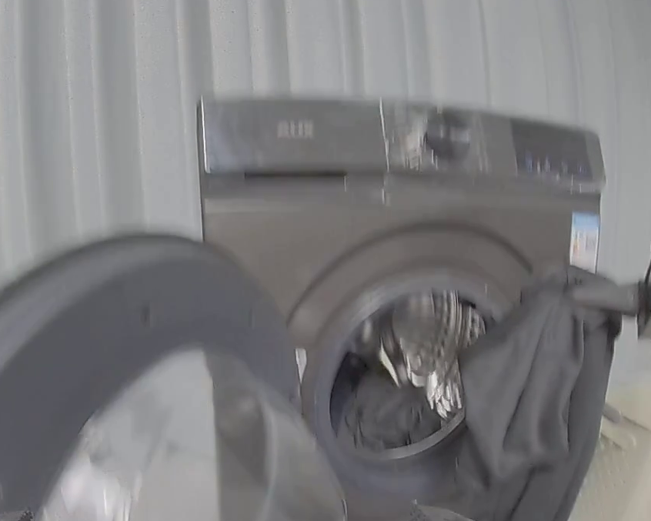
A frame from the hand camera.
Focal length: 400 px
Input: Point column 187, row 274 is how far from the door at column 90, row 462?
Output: 13.5 centimeters
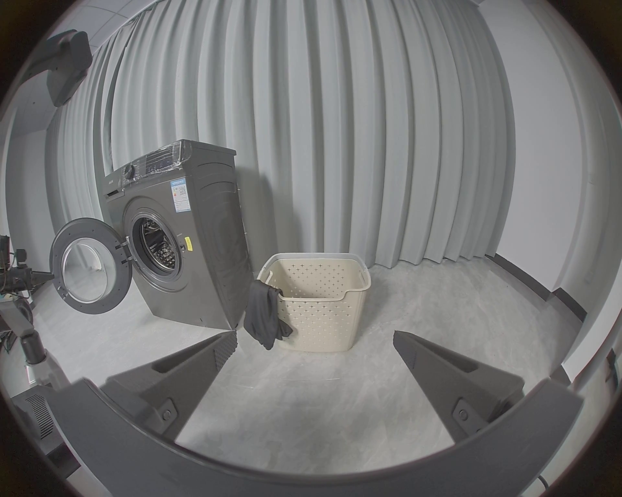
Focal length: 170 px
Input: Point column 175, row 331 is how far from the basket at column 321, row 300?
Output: 84.0 centimeters
